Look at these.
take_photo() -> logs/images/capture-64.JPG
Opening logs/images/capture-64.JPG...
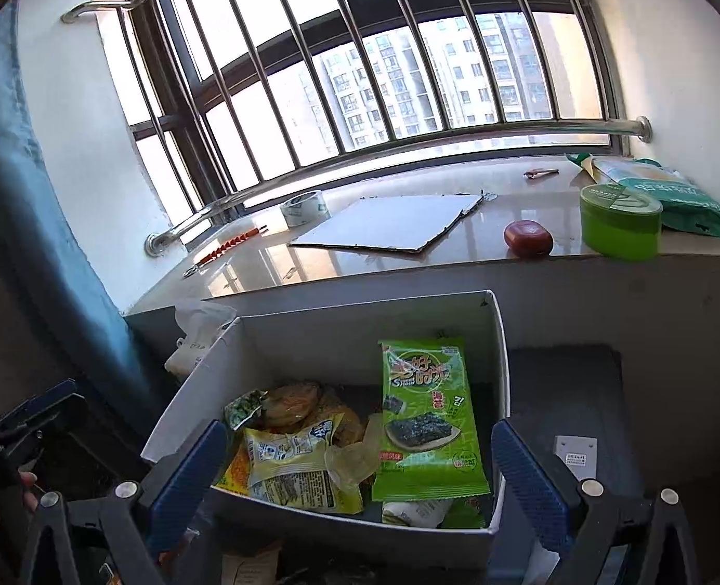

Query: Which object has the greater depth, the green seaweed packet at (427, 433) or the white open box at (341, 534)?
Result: The green seaweed packet
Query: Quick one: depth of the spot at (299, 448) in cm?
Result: 26.1 centimetres
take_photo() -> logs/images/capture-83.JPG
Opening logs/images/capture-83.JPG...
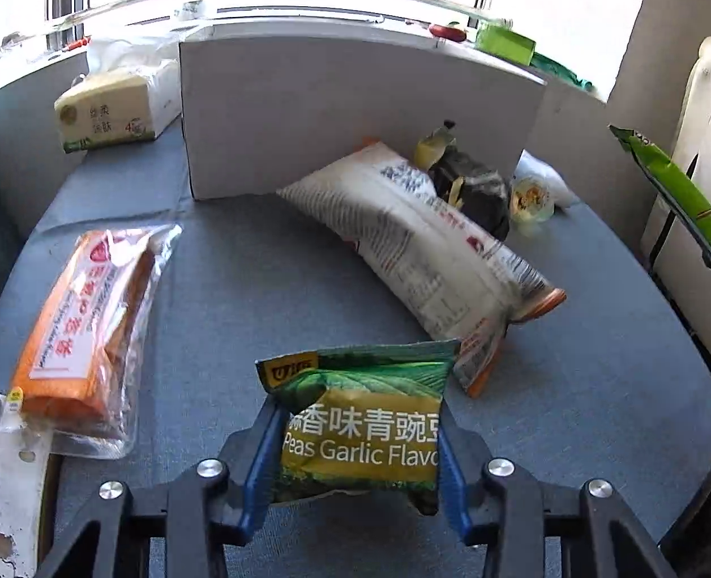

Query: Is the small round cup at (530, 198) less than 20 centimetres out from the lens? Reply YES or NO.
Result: NO
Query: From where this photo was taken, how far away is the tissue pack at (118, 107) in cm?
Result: 26.8 centimetres
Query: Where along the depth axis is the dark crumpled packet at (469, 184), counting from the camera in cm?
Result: 18.4 centimetres
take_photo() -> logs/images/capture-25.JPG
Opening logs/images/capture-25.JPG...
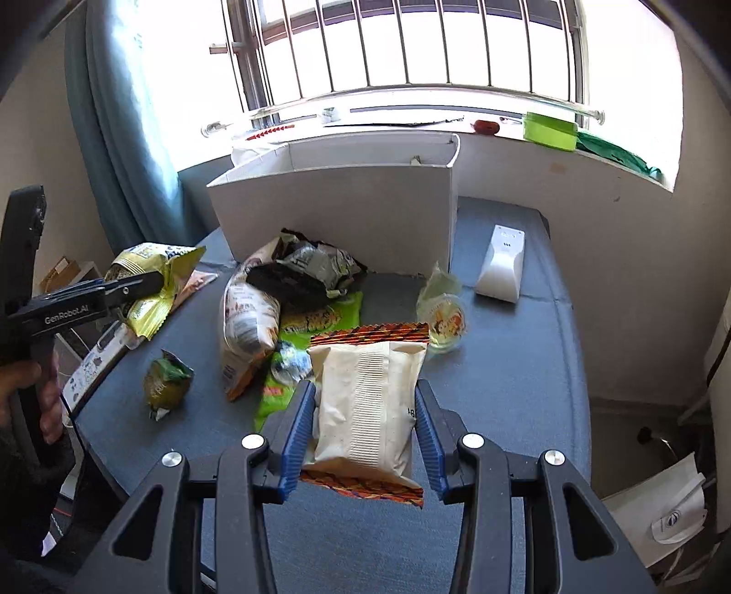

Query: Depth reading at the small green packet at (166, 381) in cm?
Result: 18.9 centimetres
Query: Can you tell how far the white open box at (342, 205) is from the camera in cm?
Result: 25.8 centimetres
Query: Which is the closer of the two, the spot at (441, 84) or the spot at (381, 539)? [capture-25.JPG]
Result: The spot at (381, 539)
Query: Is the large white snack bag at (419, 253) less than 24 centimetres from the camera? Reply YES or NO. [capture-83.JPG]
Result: YES
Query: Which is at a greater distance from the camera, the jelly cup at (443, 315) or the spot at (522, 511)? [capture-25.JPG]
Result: The jelly cup at (443, 315)
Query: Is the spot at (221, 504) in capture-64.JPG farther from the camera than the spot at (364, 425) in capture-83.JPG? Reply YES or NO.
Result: YES
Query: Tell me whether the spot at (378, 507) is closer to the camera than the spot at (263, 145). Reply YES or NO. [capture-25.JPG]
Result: YES
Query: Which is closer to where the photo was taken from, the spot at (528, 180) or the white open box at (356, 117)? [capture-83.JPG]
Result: The white open box at (356, 117)
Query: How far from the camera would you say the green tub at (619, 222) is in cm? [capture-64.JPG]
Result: 22.9 centimetres
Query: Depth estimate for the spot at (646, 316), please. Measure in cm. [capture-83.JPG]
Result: 22.8 centimetres
